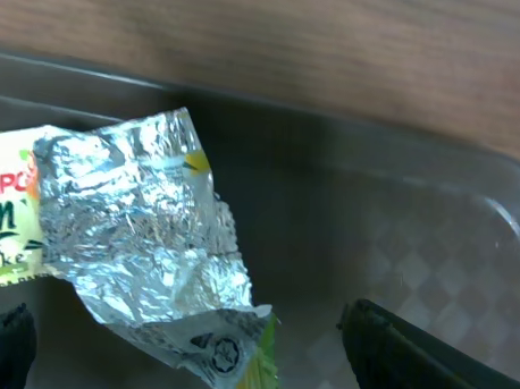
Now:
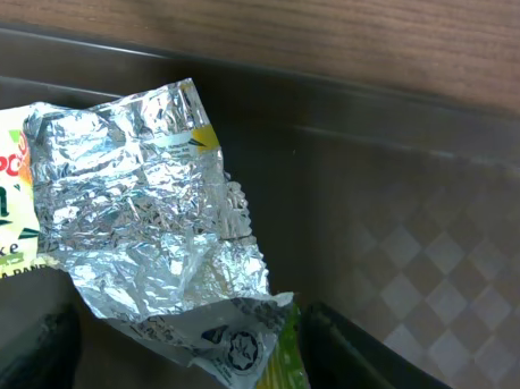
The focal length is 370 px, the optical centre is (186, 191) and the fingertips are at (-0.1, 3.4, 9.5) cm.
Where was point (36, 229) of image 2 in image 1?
[40, 241]
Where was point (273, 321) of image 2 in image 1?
[253, 330]
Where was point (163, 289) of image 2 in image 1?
[156, 299]
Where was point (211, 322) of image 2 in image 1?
[198, 330]
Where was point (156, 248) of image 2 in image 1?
[150, 261]
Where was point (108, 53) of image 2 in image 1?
[113, 82]
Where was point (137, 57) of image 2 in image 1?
[140, 87]
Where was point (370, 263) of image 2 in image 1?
[346, 279]
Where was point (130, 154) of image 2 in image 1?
[128, 174]
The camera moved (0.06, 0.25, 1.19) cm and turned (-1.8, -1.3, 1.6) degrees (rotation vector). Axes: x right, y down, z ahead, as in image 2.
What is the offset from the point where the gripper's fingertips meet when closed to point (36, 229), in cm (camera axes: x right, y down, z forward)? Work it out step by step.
Same point in image 1: (40, 241)
Lens distortion: small
Corrected for the turn = (40, 241) rotated by (1.8, 1.3, -1.6) degrees = (51, 233)
Shift in x = 51 - 36 = 15 px
Pixels from centre = 51 - 186 = -135 px
Depth = (focal length * move right - pixels from centre * move ahead) / shift = (370 * 0.06 - (-135) * 1.19) / 15 = (22.2 - (-160.65)) / 15 = 182.85 / 15 = 12.2 cm
Right of the camera = (x - centre x) * depth / focal length = (36 - 186) * 12.2 / 370 = -4.9 cm
Down from the camera = (y - centre y) * depth / focal length = (229 - 191) * 12.2 / 370 = 1.3 cm
Offset = (right, down, depth) - fingertips = (-4.9, 1.3, 12.2) - (-0.1, 3.4, 9.5) = (-4.8, -2.1, 2.7) cm
Between the fingers? no
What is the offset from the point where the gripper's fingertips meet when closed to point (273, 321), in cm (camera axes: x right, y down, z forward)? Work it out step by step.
Same point in image 1: (253, 330)
Lens distortion: small
Corrected for the turn = (253, 330) rotated by (1.8, 1.3, -1.6) degrees = (265, 315)
Shift in x = 265 - 273 = -8 px, too small to triangulate
Depth: about 8.1 cm
Right of the camera = (x - centre x) * depth / focal length = (273 - 186) * 8.1 / 370 = 1.9 cm
Down from the camera = (y - centre y) * depth / focal length = (321 - 191) * 8.1 / 370 = 2.8 cm
Offset = (right, down, depth) - fingertips = (1.9, 2.8, 8.1) - (-0.1, 3.4, 9.5) = (2.0, -0.6, -1.4) cm
Between the fingers? maybe
